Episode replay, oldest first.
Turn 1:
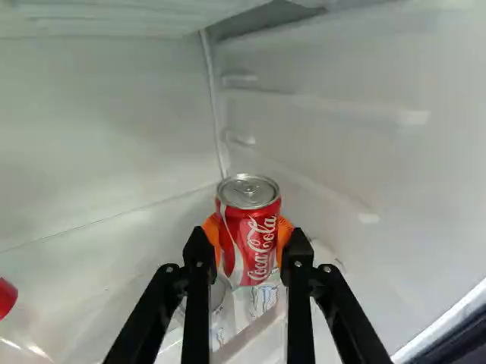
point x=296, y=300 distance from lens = 10 cm
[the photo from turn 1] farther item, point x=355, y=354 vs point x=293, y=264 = Point x=293, y=264
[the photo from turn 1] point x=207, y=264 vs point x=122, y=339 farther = Point x=207, y=264
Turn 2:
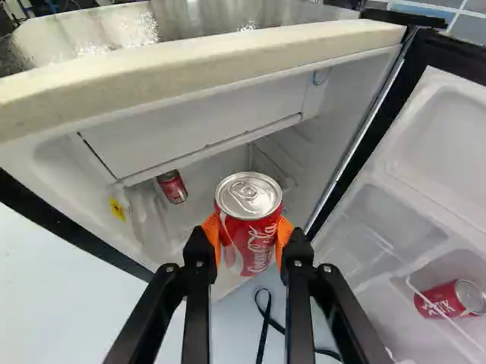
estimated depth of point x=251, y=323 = 69 cm
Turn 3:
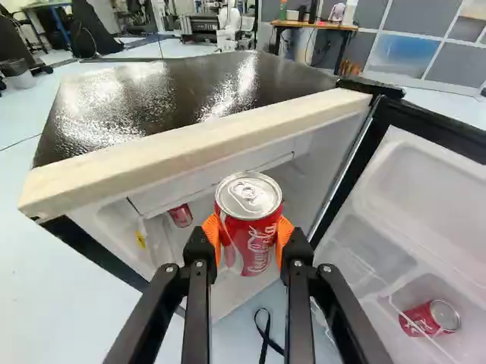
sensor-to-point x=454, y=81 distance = 260 cm
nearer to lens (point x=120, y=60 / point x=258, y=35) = Point x=258, y=35
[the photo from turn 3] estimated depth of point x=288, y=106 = 25 cm
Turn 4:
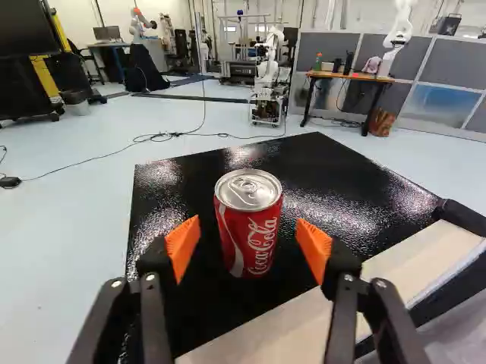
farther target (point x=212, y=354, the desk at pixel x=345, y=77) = The desk at pixel x=345, y=77
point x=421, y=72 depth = 242 cm
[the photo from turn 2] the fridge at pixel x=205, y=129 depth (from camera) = 26 cm
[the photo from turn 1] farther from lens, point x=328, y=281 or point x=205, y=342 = Point x=328, y=281
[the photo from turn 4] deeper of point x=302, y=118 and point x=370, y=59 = Point x=302, y=118
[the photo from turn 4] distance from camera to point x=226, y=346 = 15 cm
